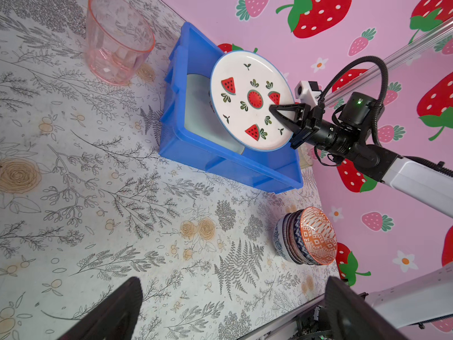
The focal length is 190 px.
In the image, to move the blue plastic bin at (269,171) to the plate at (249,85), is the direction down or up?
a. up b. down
a. up
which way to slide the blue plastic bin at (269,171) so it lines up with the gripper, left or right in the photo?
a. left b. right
a. left
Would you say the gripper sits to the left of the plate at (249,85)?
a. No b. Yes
b. Yes
